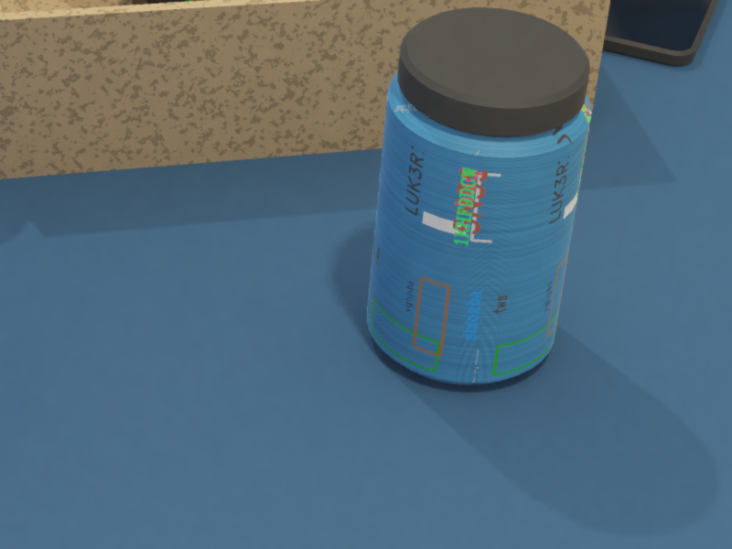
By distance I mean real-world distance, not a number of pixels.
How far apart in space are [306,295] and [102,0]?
0.236 metres

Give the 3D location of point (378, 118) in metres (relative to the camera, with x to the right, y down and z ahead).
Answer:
(0.005, -0.066, 0.905)

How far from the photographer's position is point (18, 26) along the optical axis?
0.835 meters

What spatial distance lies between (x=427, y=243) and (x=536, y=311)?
0.052 meters

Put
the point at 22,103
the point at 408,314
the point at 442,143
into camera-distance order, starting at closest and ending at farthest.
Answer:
1. the point at 442,143
2. the point at 408,314
3. the point at 22,103

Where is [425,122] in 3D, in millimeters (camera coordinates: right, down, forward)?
(21, -52, 731)

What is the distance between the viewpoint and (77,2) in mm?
990

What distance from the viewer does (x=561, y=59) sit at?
73.9 cm

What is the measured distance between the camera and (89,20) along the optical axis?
33.12 inches

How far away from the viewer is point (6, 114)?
2.813 feet

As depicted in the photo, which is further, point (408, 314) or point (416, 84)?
point (408, 314)

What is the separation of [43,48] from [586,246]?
23.3 centimetres

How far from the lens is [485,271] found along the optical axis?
75.2cm

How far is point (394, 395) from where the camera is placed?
2.568 ft

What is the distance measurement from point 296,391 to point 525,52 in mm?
150

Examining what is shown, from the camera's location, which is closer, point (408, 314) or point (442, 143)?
point (442, 143)

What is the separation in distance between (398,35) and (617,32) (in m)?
0.154

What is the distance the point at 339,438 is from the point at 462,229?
8.8 cm

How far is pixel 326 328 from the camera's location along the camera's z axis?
2.664 feet

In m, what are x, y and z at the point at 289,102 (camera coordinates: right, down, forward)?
(-0.032, -0.072, 0.889)

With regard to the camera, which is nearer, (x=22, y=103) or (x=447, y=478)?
(x=447, y=478)

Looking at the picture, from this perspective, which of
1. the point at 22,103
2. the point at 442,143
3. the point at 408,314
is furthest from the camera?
the point at 22,103

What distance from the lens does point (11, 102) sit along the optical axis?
2.804 feet
